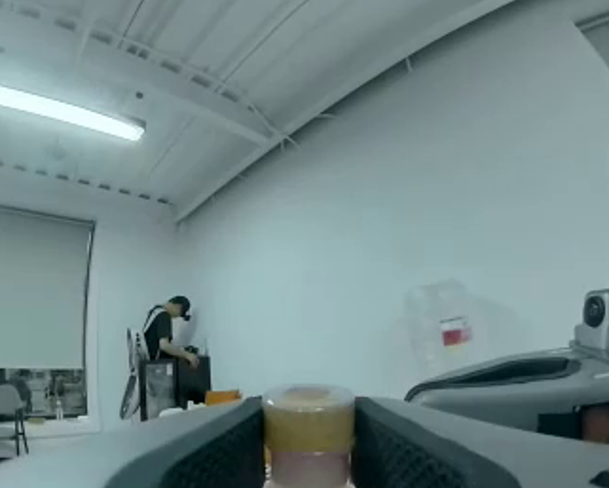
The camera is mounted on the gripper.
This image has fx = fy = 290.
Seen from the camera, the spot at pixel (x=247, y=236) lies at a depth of 276 cm.
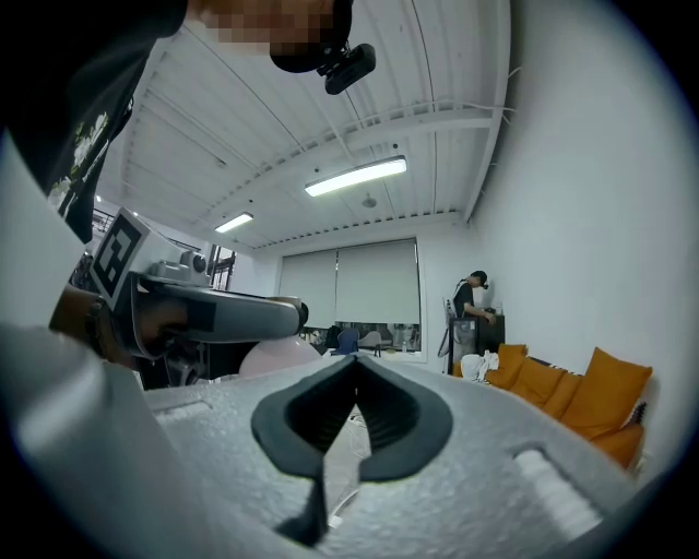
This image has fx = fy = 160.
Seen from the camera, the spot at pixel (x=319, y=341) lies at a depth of 379 cm.
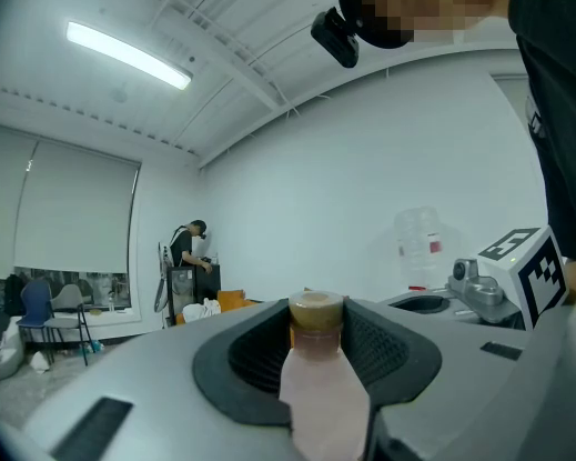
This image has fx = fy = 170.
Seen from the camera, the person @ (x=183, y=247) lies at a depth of 209 cm.
